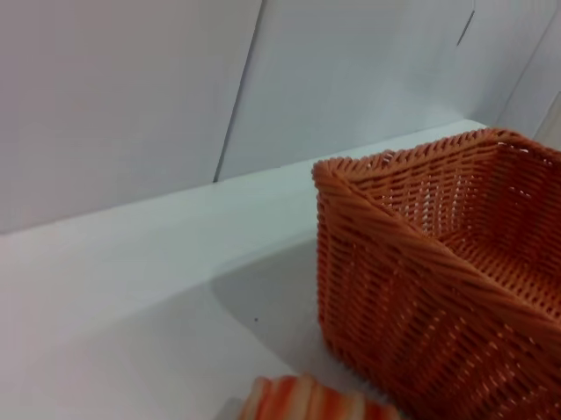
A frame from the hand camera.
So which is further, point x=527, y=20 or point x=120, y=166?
Point x=527, y=20.
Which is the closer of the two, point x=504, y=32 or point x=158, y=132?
Point x=158, y=132.
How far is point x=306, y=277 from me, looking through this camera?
About 12.0 in.
